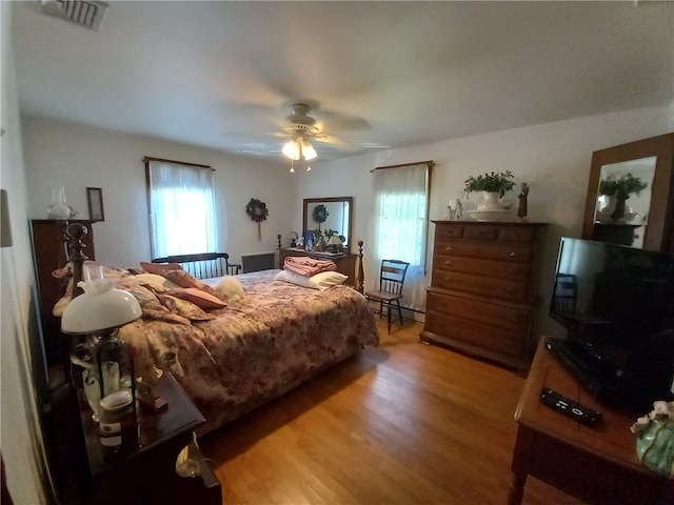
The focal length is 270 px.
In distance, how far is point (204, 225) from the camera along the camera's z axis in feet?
12.9

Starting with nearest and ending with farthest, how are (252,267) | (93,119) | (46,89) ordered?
(46,89) → (93,119) → (252,267)

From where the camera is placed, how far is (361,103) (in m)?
2.23

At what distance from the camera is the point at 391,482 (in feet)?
4.93

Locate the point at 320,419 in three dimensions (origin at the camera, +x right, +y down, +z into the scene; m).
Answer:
(-0.12, 1.20, 1.95)

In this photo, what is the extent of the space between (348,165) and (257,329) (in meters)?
3.20

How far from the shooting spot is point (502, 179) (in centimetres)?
268

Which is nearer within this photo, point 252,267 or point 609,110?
point 609,110

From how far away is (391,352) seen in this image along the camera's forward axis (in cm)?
293

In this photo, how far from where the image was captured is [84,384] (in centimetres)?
93

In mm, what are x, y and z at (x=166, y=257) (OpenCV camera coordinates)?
(-2221, 62, 3537)

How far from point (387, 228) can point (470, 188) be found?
1.33 metres

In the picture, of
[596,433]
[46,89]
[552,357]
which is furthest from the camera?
[46,89]

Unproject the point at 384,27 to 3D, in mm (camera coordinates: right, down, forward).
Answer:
(236, -1106, 1332)

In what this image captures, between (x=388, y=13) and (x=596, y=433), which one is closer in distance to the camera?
(x=596, y=433)

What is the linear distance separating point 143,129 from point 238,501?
11.6 feet

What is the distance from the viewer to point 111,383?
934mm

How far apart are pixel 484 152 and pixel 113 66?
338cm

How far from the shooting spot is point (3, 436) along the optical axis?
22.9 inches

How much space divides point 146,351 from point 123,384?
22.2 inches

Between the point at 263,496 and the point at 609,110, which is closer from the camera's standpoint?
the point at 263,496

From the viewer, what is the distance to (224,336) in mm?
1746

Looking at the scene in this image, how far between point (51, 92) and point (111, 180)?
1.20 meters
